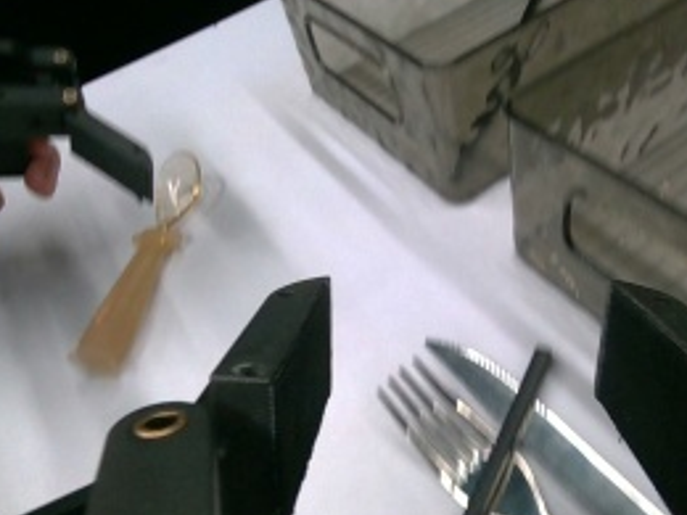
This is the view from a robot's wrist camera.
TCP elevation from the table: 104 mm.
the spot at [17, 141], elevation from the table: 83 mm.
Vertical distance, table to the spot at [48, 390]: 0 mm.
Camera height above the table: 198 mm.
